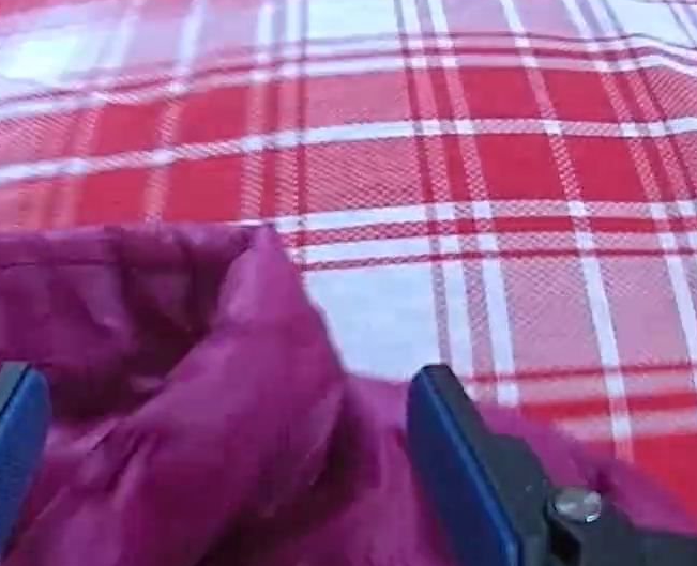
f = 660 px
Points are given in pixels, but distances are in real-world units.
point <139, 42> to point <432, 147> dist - 15.9 cm
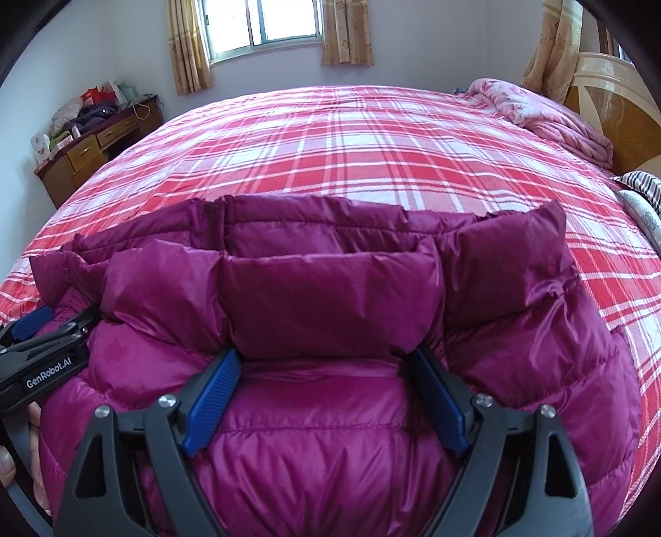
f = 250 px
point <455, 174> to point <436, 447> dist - 27.9 cm
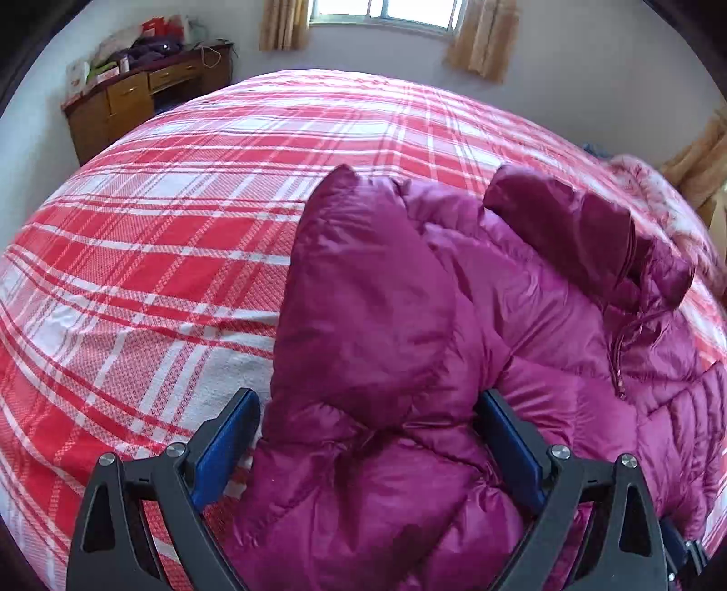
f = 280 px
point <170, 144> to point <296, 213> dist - 26.7 cm
